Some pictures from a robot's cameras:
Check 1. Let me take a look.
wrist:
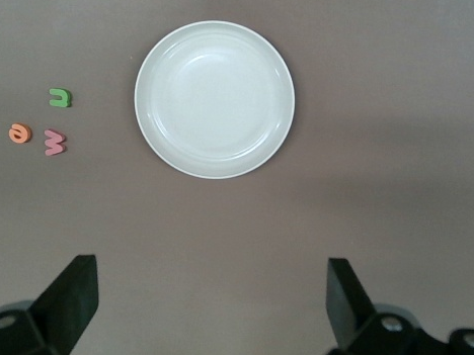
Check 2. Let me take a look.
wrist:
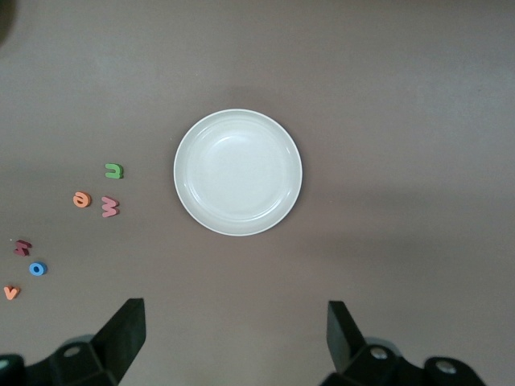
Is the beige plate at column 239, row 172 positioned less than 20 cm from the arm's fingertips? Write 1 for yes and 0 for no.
0
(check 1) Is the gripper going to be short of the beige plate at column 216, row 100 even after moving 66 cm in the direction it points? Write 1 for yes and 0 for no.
0
